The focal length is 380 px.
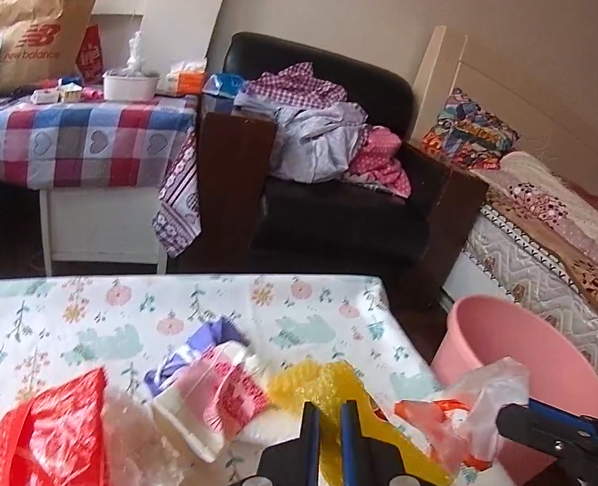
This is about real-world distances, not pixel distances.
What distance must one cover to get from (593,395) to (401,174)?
1066mm

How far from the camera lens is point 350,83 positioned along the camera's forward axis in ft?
4.67

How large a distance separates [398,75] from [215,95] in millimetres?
854

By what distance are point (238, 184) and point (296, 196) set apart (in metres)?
0.17

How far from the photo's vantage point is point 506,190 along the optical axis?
1329mm

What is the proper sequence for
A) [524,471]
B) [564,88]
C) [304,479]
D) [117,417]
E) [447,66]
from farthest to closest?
[564,88] > [447,66] > [524,471] > [117,417] > [304,479]

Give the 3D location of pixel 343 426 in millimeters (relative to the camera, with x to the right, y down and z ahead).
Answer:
(12, 52, 99)

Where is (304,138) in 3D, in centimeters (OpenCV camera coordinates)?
(1.1, -30.6, 108.9)

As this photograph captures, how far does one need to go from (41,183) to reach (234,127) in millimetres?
510

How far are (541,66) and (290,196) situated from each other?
1.79m

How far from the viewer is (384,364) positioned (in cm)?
33.5

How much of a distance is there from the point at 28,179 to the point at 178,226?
43.5 centimetres

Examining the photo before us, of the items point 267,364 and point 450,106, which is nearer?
point 267,364

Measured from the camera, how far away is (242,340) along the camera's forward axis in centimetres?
30.1

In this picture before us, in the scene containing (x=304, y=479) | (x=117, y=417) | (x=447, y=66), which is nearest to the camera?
(x=304, y=479)

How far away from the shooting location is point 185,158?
88.5cm

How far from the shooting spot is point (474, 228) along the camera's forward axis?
1.24 m

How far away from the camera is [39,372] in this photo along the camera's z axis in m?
0.23

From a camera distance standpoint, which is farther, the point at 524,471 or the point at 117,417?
the point at 524,471

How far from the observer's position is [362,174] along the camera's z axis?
4.015 ft

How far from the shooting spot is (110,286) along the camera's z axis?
12.47 inches

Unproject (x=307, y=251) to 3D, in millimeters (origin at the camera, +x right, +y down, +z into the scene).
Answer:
(24, 24, 1084)

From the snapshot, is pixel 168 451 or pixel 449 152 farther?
pixel 449 152
